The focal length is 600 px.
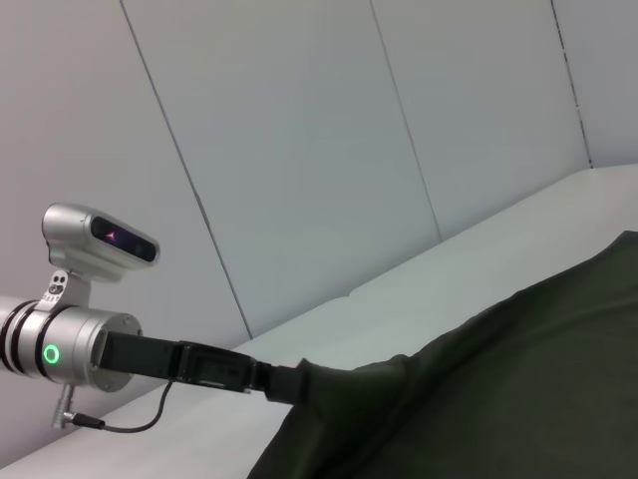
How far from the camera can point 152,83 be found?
2.742 feet

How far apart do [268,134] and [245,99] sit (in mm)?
61

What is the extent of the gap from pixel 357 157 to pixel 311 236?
0.15m

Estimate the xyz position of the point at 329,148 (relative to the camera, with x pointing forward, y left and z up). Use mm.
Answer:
(972, -8, 152)

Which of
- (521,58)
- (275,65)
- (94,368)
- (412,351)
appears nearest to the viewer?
(94,368)

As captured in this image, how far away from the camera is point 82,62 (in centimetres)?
79.2

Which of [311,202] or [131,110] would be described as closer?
[131,110]

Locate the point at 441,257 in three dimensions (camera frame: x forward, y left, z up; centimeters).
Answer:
(96.8, -18.7, -2.5)

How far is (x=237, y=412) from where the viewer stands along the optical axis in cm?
65.6

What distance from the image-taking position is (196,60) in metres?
0.86

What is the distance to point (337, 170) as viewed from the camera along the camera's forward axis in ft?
3.22

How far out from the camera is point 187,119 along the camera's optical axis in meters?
0.86

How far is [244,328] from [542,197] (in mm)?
605

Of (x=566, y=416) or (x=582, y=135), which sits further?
(x=582, y=135)

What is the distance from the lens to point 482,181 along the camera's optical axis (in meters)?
1.13

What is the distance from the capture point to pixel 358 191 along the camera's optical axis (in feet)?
3.29

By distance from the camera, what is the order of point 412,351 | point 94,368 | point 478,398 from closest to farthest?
point 94,368 < point 478,398 < point 412,351

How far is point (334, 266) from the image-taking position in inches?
38.93

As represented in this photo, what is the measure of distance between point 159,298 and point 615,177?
80.9 centimetres

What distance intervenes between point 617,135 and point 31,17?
39.16 inches

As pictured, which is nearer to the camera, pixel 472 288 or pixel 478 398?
pixel 478 398

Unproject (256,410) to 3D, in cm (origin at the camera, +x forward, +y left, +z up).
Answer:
(64.4, 7.2, -17.9)

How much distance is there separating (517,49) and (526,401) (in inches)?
32.67
